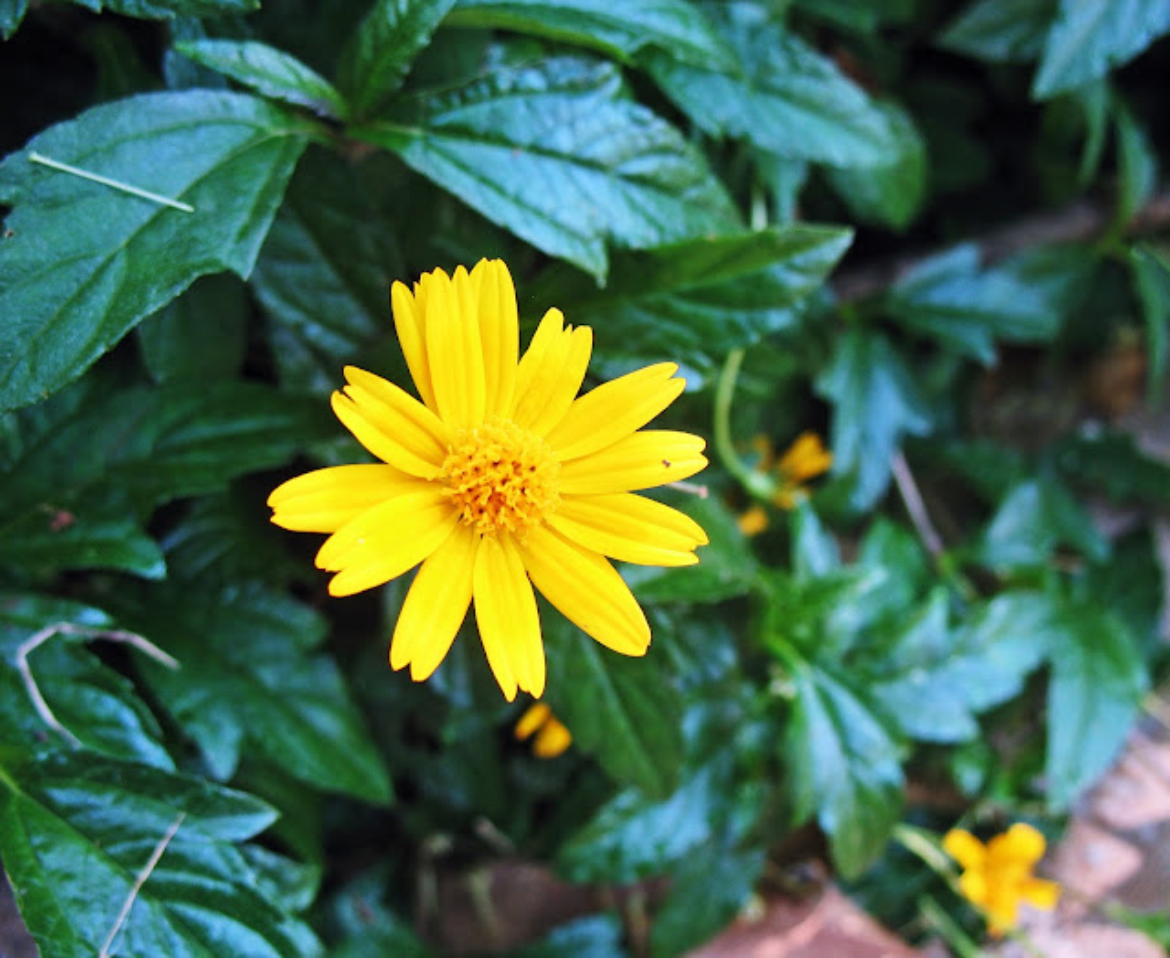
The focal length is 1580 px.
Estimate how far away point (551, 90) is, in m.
0.129
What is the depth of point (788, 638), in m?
0.167
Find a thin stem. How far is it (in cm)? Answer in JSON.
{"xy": [110, 183], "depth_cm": 11.5}
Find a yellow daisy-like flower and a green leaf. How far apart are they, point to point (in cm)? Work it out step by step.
Yellow daisy-like flower: at (499, 483), depth ≈ 11.2 cm
Green leaf: at (563, 152), depth ≈ 12.8 cm
Offset in the image plane ≈ 2.7 cm
Depth offset = 12.8 - 11.2 = 1.6 cm
Distance = √(offset in the image plane² + depth offset²) = √(2.7² + 1.6²) = 3.1 cm
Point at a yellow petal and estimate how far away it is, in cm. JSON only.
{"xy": [509, 618], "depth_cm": 10.9}
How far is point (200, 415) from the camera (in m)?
0.137
